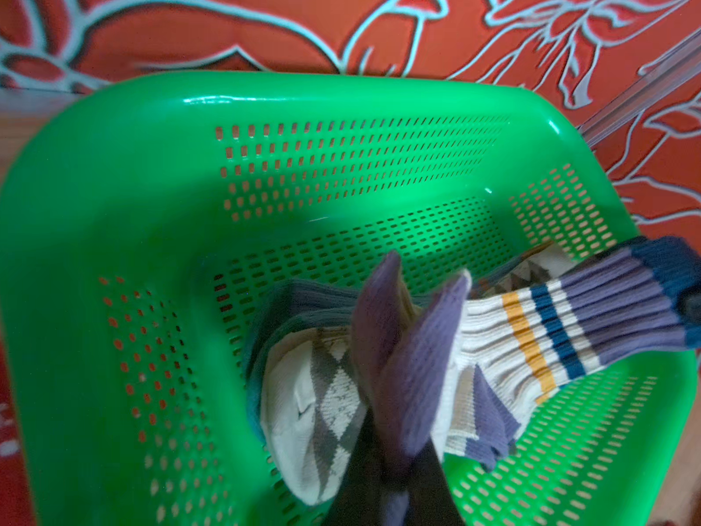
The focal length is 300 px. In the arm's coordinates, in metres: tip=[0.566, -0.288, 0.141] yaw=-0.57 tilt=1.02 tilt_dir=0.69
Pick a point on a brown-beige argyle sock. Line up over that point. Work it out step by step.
Brown-beige argyle sock: at (325, 410)
Going straight down, the gripper lands at: (328, 419)
Gap right in the image ≈ -0.002 m
Gap up in the image ≈ 0.005 m
Image right, in the arm's axes = (cos(yaw), sin(yaw)) = (cos(-0.57), sin(-0.57)) = (0.842, -0.540)
Image up, in the arm's axes = (-sin(yaw), cos(yaw)) = (0.540, 0.842)
Move = gap right × image right + gap up × image up = -0.002 × (0.842, -0.540) + 0.005 × (0.540, 0.842) = (0.001, 0.005) m
Goal = tip + move = (0.566, -0.288) + (0.001, 0.005) = (0.567, -0.283) m
Distance to move = √(0.001² + 0.005²) = 0.005 m
Lined up already (within 0.02 m)? 0.005 < 0.02, so yes
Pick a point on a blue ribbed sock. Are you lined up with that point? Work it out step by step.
Blue ribbed sock: at (297, 305)
Going straight down, the gripper lands at: (328, 419)
Gap right in the image ≈ -0.021 m
Gap up in the image ≈ 0.060 m
Image right, in the arm's axes = (cos(yaw), sin(yaw)) = (cos(-0.57), sin(-0.57)) = (0.842, -0.540)
Image up, in the arm's axes = (-sin(yaw), cos(yaw)) = (0.540, 0.842)
Move = gap right × image right + gap up × image up = -0.021 × (0.842, -0.540) + 0.060 × (0.540, 0.842) = (0.015, 0.062) m
Goal = tip + move = (0.566, -0.288) + (0.015, 0.062) = (0.581, -0.226) m
Distance to move = √(0.015² + 0.062²) = 0.064 m
Lined up (within 0.02 m)? 0.064 ≥ 0.02, so no
